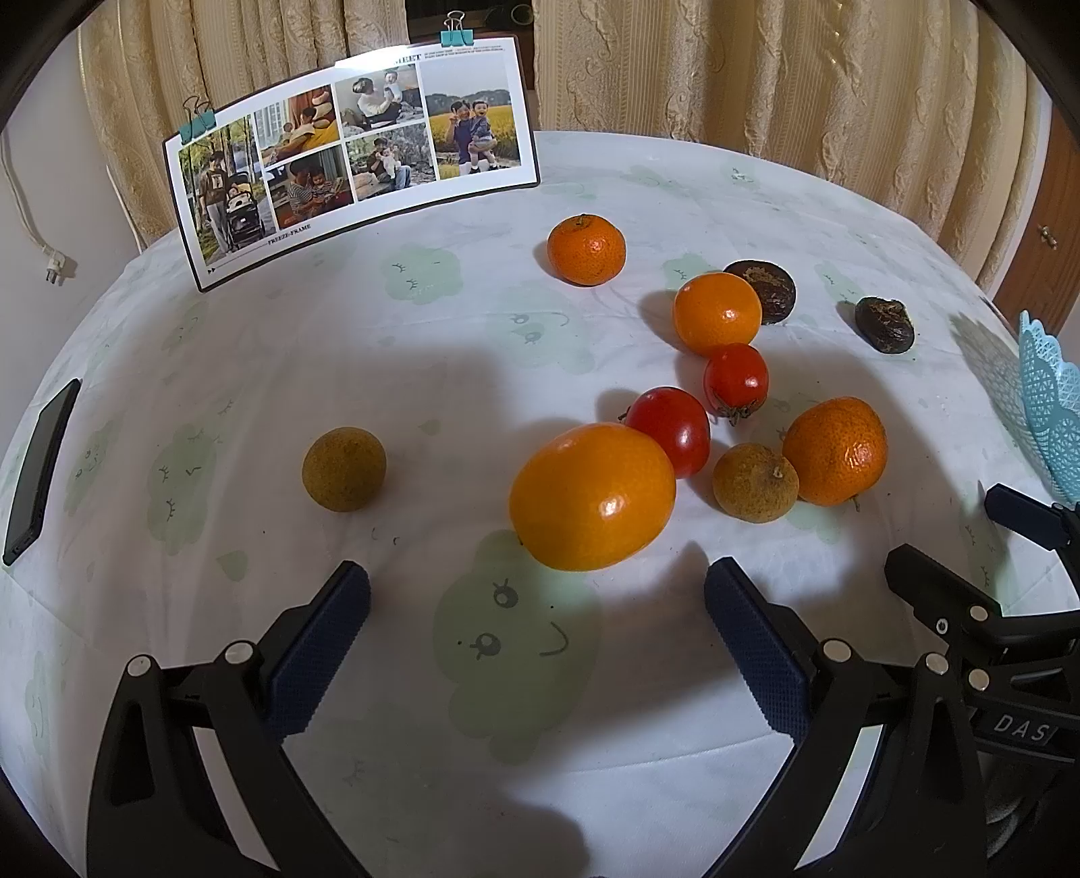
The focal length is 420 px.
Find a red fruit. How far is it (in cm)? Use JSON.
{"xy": [669, 416], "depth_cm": 11.8}
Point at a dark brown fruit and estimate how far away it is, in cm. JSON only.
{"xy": [770, 281], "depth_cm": 17.1}
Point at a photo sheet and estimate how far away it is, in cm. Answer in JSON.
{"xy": [376, 135], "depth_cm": 23.0}
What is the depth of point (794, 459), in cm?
11.4
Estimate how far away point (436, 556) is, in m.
0.119
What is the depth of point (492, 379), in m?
0.162
